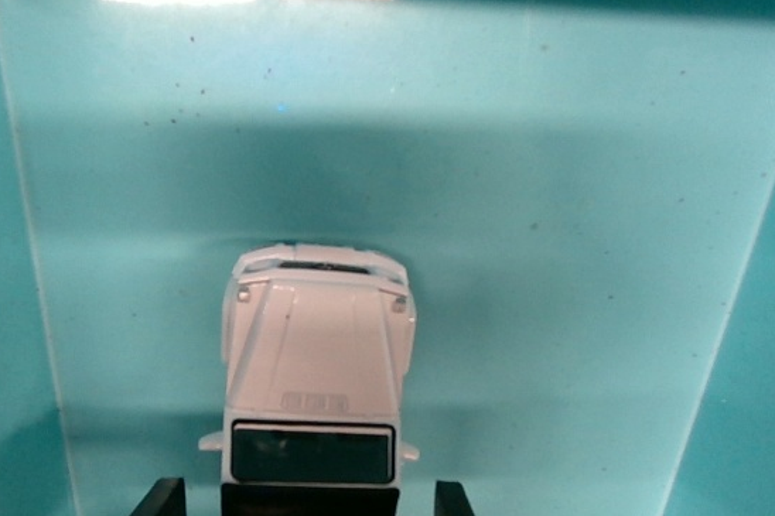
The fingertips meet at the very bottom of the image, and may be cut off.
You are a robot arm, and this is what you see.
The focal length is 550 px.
Q1. For the next grasp on the turquoise bin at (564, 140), shift left or shift right?
A1. right

Q2. Depth estimate for the turquoise bin, please.
A2. 154 millimeters

